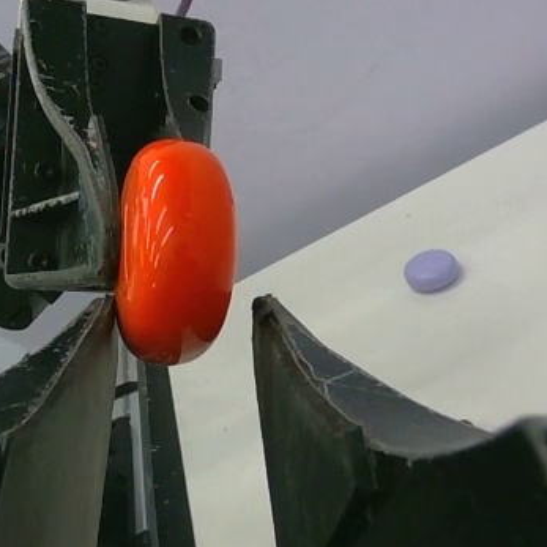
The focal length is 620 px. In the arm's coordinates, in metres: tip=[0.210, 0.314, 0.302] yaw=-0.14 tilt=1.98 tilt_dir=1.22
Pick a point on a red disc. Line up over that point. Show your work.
Red disc: pixel (178, 208)
Spot straight below the gripper: (186, 307)
Offset right in the picture ≈ 0.014 m
Offset up in the picture ≈ -0.018 m, after correcting for the viewing angle (in raw pixels, the point is above the landing spot)
Picture right, in the arm's axes = (cos(yaw), sin(yaw)) = (cos(-0.14), sin(-0.14)) = (0.990, -0.140)
Picture up, in the arm's axes = (-sin(yaw), cos(yaw)) = (0.140, 0.990)
Move = offset right * picture right + offset up * picture up = 0.014 * (0.990, -0.140) + (-0.018) * (0.140, 0.990) = (0.011, -0.020) m
Goal = tip + move = (0.210, 0.314) + (0.011, -0.020) = (0.221, 0.294) m
Distance to move = sqrt(0.011^2 + (-0.020)^2) = 0.023 m
Lined up before moving (within 0.02 m)? 0.023 >= 0.02, so no
